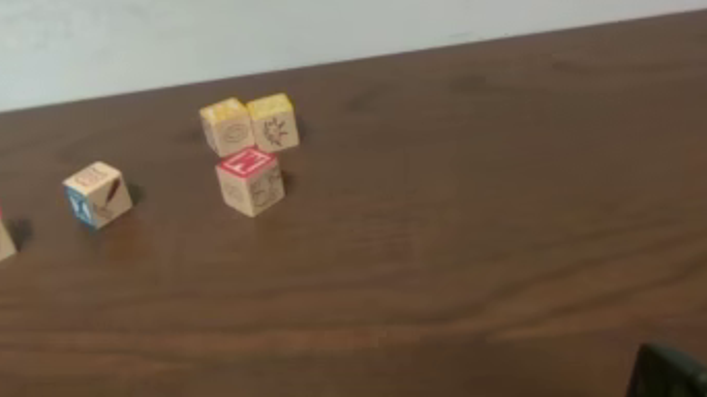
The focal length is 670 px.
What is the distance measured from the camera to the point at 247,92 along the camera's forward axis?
0.58 metres

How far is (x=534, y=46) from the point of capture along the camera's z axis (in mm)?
579

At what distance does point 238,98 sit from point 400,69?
14.2 centimetres

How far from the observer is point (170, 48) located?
596 millimetres

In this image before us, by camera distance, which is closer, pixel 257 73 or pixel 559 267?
pixel 559 267

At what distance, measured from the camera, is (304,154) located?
481 mm

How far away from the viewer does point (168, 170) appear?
0.48 meters

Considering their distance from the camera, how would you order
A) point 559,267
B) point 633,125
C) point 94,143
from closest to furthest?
1. point 559,267
2. point 633,125
3. point 94,143

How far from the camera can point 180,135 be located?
0.53m

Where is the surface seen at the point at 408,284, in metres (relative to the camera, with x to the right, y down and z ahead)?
(0.027, 0.044, 0.358)

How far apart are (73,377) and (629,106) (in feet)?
1.28

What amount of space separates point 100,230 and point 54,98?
25.1 centimetres

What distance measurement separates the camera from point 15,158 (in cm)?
53.8

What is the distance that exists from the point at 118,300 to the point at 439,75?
318 mm

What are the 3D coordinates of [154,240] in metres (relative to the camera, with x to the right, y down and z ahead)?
(-0.127, 0.027, 0.416)

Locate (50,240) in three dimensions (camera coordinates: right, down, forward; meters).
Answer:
(-0.202, 0.028, 0.430)

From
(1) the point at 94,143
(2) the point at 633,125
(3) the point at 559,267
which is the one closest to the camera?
(3) the point at 559,267

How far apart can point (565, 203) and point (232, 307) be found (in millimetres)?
197

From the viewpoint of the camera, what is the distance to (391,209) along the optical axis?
413 millimetres

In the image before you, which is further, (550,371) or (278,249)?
(278,249)

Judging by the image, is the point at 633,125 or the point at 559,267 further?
the point at 633,125

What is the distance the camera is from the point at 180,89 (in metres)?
0.60

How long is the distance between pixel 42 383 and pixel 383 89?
13.36 inches
